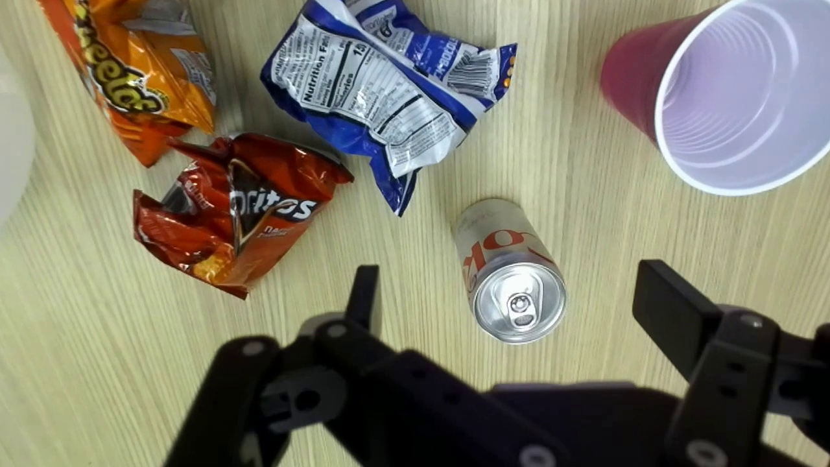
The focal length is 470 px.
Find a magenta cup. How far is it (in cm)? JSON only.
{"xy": [716, 78], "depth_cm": 27.9}
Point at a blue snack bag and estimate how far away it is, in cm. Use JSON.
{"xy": [390, 86], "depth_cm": 27.7}
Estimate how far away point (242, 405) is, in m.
0.087
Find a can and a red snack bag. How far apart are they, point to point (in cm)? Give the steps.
Can: pixel (517, 296), depth: about 26.8 cm
Red snack bag: pixel (246, 198), depth: about 28.1 cm
Offset across the image: about 16.8 cm
Depth offset = 28.1 - 26.8 = 1.3 cm
Total distance = sqrt(offset across the image^2 + depth offset^2) = sqrt(16.8^2 + 1.3^2) = 16.9 cm
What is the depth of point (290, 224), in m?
0.320
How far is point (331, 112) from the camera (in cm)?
27.8
